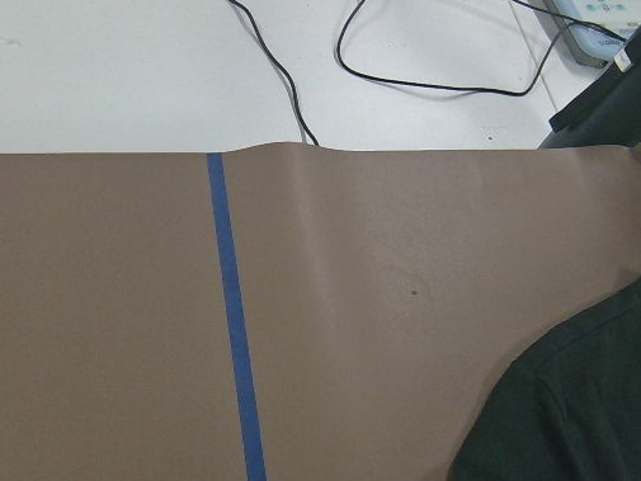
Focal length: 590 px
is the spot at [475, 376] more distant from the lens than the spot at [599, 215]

No

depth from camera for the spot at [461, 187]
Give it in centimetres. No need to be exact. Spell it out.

Forty-four centimetres

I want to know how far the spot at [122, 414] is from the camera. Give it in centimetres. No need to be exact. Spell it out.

Thirty-two centimetres

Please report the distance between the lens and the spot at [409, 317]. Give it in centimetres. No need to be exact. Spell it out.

Thirty-eight centimetres

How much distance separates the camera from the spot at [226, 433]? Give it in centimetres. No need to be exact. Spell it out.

Thirty-two centimetres

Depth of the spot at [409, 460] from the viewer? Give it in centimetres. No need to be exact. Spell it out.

Thirty-four centimetres

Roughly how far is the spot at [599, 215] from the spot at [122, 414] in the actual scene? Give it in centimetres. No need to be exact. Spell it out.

Thirty-eight centimetres

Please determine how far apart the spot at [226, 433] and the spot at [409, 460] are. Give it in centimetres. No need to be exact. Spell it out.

Eleven centimetres

